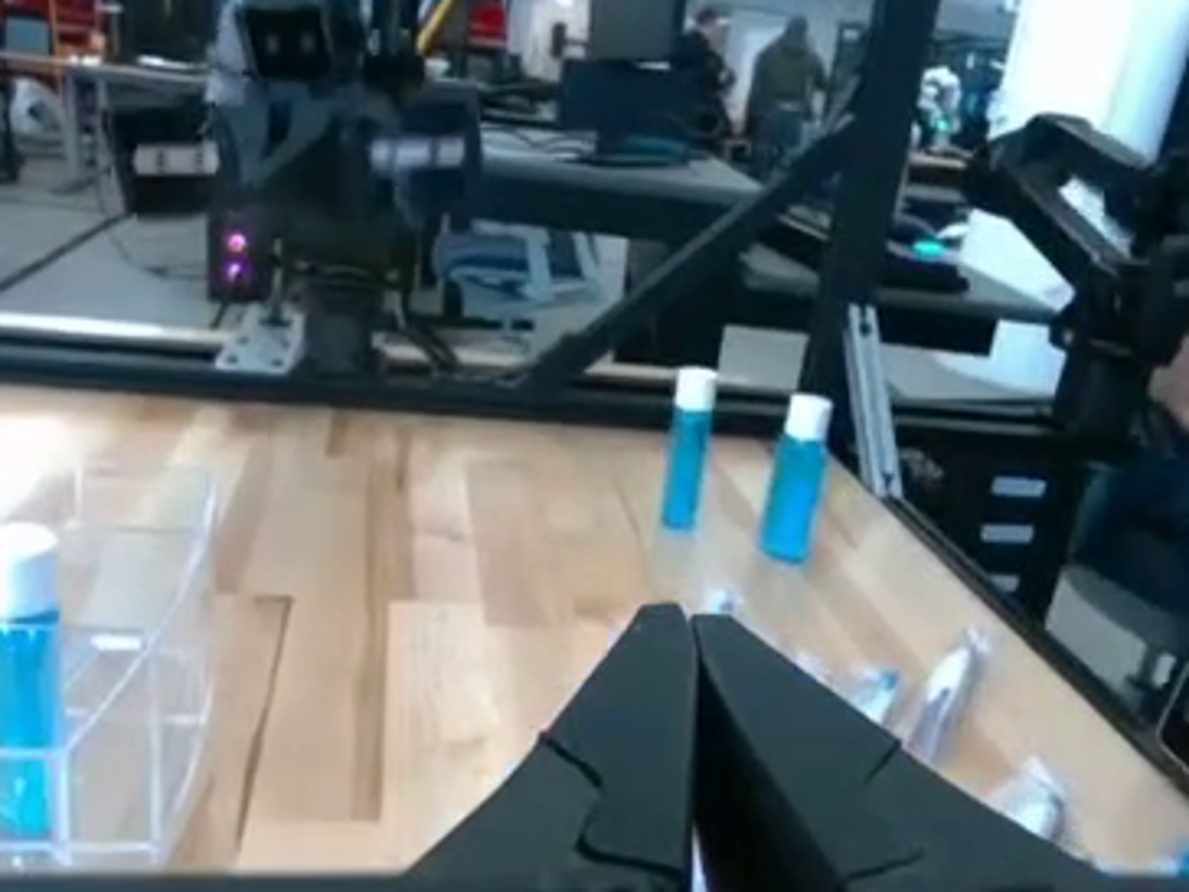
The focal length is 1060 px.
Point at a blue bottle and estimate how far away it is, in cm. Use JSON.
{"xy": [17, 547], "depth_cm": 30.4}
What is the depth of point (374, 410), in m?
0.743
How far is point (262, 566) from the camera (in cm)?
50.9
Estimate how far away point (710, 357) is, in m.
1.008
